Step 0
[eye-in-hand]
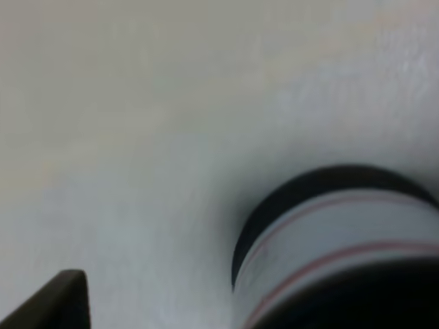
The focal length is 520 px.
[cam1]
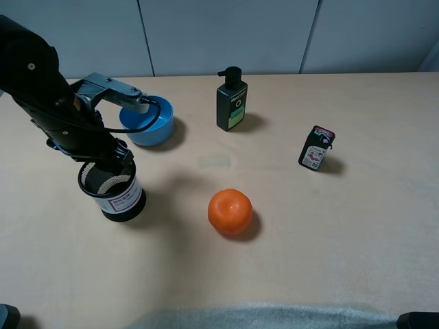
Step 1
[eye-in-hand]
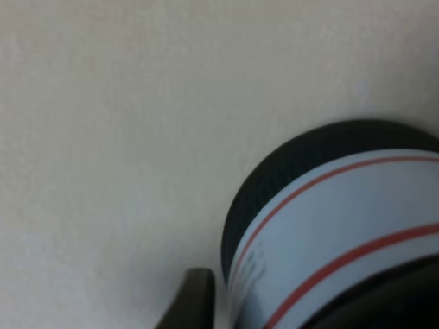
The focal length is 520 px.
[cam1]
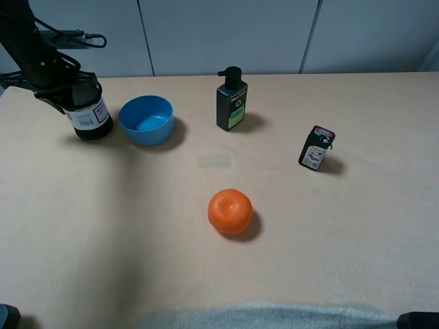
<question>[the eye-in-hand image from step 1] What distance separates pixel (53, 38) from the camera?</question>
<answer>Maybe 174 mm.</answer>
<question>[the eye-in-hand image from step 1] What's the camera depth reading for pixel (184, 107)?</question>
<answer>Its depth is about 178 mm.</answer>
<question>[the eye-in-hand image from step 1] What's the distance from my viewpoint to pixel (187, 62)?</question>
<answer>Somewhere near 174 mm.</answer>
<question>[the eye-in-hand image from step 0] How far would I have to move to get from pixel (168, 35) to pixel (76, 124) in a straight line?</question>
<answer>Close to 47 mm.</answer>
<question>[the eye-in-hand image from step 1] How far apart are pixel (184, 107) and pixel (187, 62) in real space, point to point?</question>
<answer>It's about 15 mm.</answer>
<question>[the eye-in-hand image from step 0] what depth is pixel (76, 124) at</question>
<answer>That's 191 mm.</answer>
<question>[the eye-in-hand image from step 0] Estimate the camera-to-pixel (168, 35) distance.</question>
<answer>The camera is 181 mm from pixel (168, 35).</answer>
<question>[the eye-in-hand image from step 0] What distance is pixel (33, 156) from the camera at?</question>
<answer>The depth is 194 mm.</answer>
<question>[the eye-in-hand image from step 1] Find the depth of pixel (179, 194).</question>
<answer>Estimated at 185 mm.</answer>
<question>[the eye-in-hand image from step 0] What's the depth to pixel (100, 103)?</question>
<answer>It's about 188 mm away.</answer>
